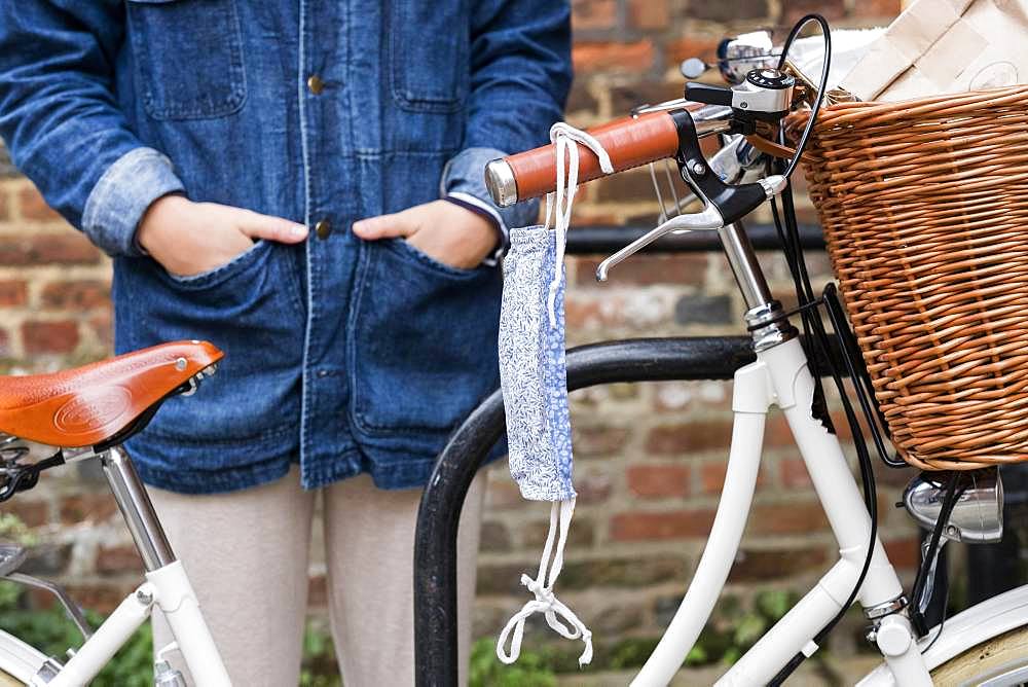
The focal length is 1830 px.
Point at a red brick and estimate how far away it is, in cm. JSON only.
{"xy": [648, 270], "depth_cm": 246.2}
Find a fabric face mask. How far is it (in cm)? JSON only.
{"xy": [542, 391], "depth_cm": 135.2}
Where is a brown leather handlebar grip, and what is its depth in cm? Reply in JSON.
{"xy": [613, 140], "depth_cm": 132.1}
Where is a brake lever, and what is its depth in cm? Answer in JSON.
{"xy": [705, 190], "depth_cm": 134.2}
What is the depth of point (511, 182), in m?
1.302
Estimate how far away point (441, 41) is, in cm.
165.2
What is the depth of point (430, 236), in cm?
161.3
